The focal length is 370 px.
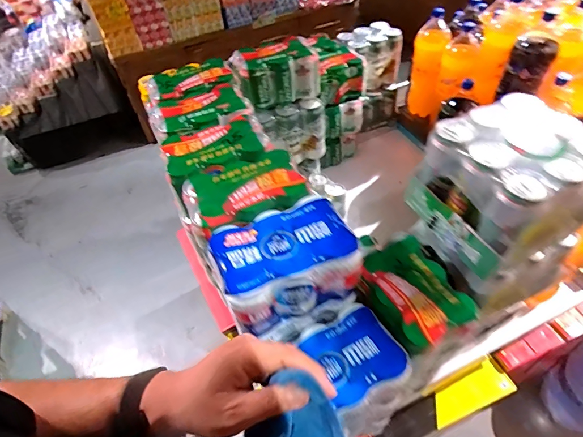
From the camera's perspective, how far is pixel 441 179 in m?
0.59

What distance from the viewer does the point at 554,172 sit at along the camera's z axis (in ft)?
1.61

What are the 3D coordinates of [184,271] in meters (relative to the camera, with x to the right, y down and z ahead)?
(-0.603, 0.301, 2.083)

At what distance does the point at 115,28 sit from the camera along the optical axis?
2.25 metres

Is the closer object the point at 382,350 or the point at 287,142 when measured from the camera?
the point at 382,350

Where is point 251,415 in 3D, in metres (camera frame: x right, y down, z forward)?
(-0.034, 0.170, 0.320)

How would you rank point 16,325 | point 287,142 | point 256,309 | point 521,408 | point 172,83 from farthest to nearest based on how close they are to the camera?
point 16,325 → point 521,408 → point 287,142 → point 172,83 → point 256,309

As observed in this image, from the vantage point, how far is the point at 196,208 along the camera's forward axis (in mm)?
585

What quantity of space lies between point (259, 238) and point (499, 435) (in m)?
1.54

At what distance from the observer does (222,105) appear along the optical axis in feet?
2.51

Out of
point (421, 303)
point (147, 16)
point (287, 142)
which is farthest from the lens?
point (147, 16)

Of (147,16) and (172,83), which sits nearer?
(172,83)

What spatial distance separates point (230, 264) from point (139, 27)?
240.1 centimetres

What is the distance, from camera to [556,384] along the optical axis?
58.31 inches

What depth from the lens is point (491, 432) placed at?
1467 mm

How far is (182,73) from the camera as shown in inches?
34.76

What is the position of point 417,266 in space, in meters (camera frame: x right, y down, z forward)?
(0.204, 0.078, 0.600)

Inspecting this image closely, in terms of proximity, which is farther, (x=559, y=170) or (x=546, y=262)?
(x=546, y=262)

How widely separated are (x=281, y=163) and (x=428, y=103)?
0.95 meters

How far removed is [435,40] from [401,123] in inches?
12.24

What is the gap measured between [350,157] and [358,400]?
0.98 m

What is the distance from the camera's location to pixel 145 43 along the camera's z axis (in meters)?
2.48

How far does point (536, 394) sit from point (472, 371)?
0.71 metres
